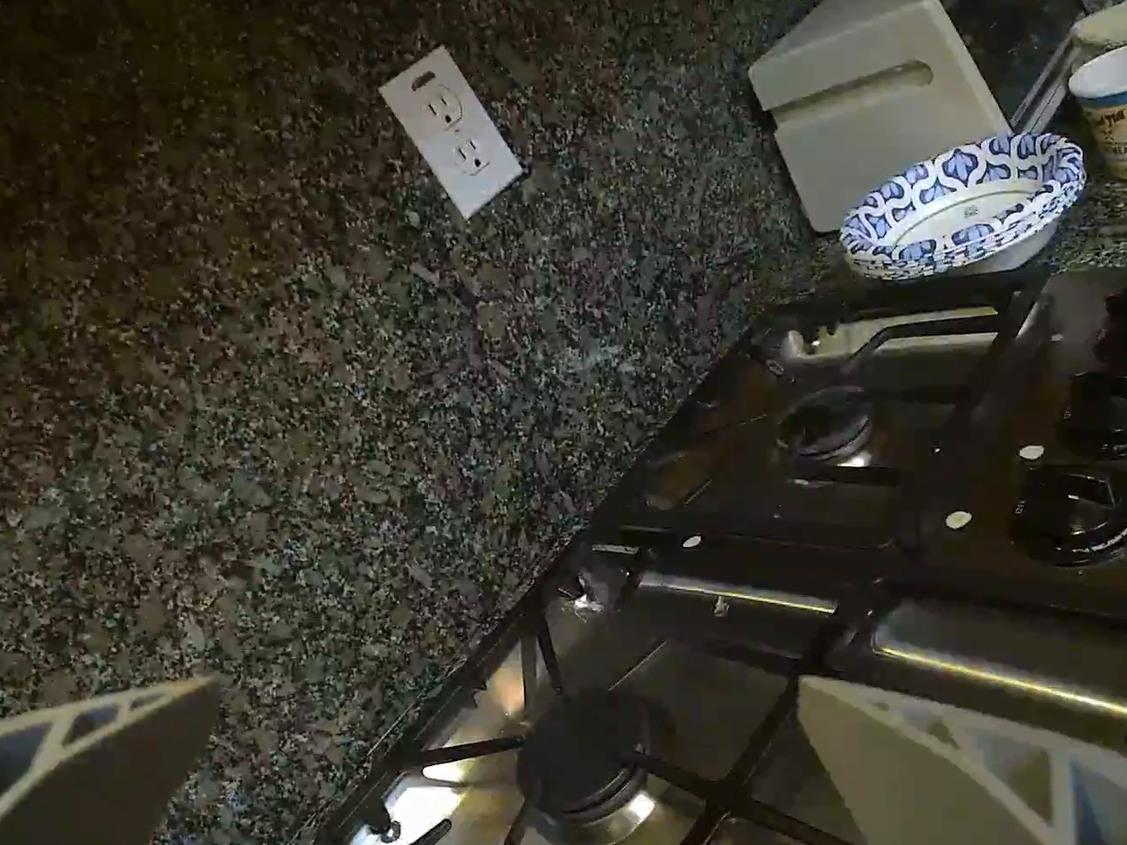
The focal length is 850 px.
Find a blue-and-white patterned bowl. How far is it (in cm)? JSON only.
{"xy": [922, 213], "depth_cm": 67.1}
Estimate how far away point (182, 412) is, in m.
0.53
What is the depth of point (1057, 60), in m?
0.71
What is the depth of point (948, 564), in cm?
42.0
